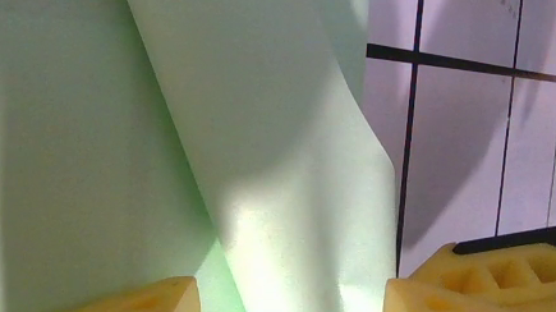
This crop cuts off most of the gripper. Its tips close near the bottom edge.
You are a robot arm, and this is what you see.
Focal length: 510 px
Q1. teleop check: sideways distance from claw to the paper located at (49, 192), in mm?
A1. 37 mm left

